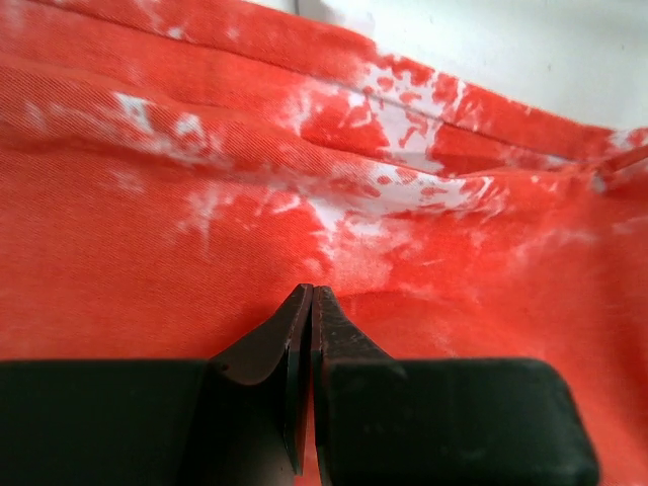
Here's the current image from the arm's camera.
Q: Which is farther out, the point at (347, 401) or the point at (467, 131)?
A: the point at (467, 131)
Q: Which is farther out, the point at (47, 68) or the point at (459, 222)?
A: the point at (459, 222)
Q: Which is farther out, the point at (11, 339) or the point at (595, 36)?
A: the point at (595, 36)
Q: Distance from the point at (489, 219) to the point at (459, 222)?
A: roughly 1.8cm
